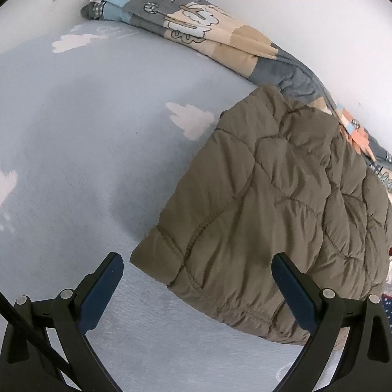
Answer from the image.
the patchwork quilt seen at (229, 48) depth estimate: 36.0 cm.
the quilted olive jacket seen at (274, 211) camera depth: 12.8 cm.
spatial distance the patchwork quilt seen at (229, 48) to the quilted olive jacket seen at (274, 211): 45.6 cm.
